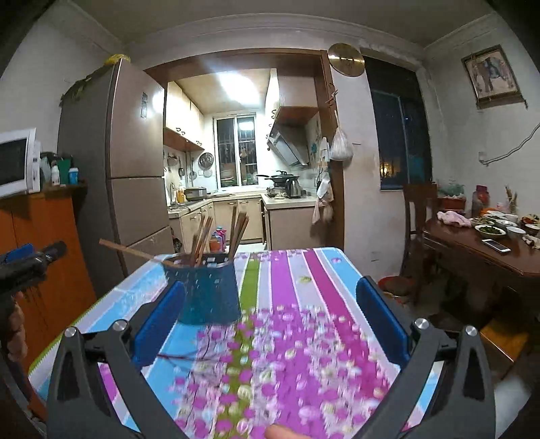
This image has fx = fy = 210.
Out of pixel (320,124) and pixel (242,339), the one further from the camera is pixel (320,124).
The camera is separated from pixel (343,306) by 0.4 meters.
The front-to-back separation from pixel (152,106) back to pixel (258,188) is 2.5 meters.
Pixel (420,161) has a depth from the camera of 1.7 meters.
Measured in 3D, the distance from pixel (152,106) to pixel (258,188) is 2.6 meters.
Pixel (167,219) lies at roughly 1.3 meters from the camera.
